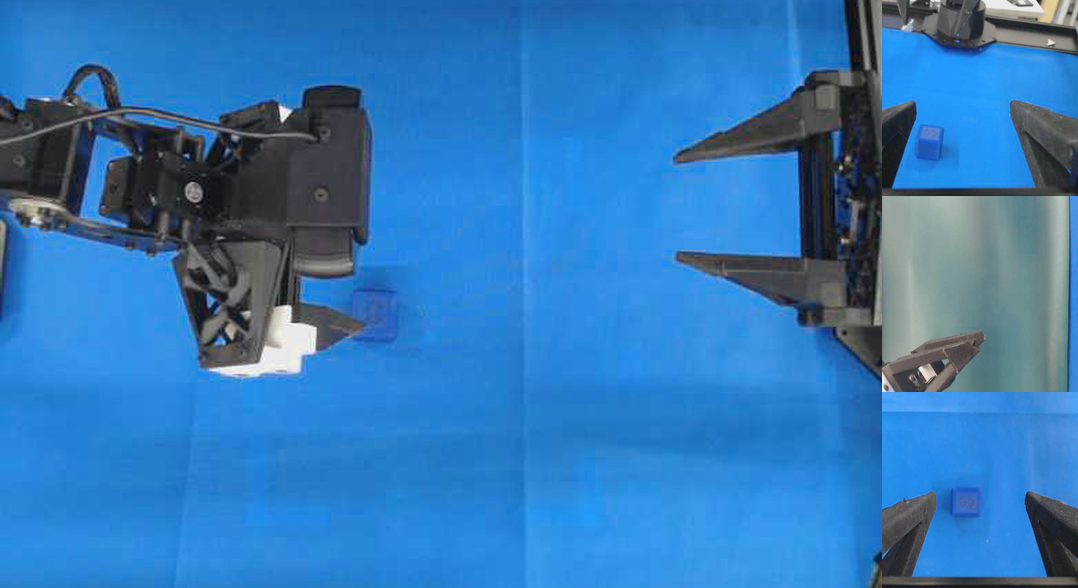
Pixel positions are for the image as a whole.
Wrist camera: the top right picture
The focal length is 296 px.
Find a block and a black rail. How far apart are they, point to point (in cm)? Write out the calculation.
Block: pixel (929, 142), depth ≈ 44.1 cm
Black rail: pixel (1029, 27), depth ≈ 91.8 cm
Offset across the image ≈ 36.8 cm
Depth offset = 91.8 - 44.1 = 47.7 cm
Straight-line distance = √(offset across the image² + depth offset²) = √(36.8² + 47.7²) = 60.2 cm
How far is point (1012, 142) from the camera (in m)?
0.527
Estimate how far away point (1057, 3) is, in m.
2.576
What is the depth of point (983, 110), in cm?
58.2
